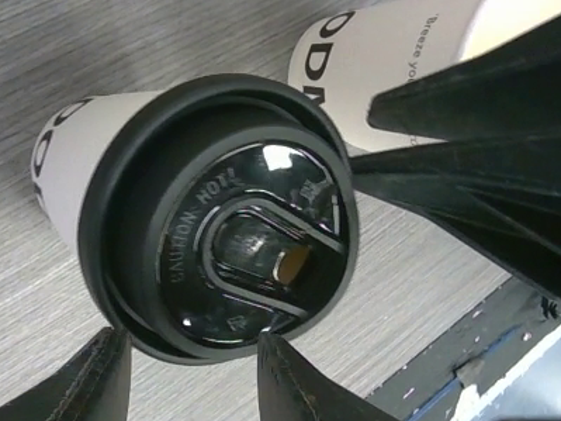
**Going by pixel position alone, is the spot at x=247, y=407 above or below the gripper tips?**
The spot at x=247, y=407 appears below the gripper tips in the picture.

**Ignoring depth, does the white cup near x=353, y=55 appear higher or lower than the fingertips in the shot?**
The white cup near x=353, y=55 is higher in the shot.

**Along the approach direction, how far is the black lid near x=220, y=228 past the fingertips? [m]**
Something like 0.020 meters.

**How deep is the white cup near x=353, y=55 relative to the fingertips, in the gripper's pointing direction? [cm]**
Approximately 15.1 centimeters.

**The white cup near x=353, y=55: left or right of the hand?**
Easy: right.

